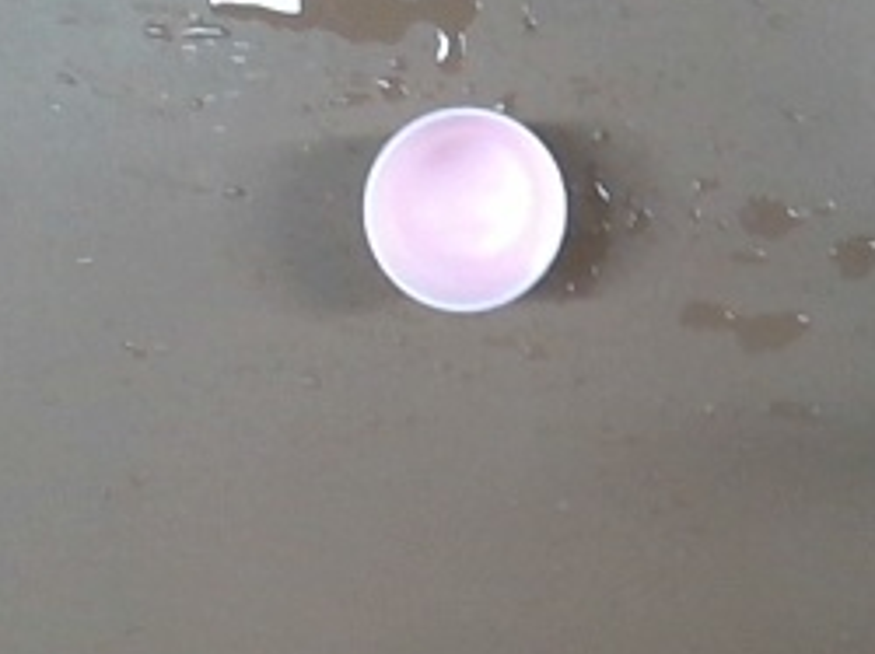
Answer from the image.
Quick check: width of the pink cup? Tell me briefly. 0.076 m or so.
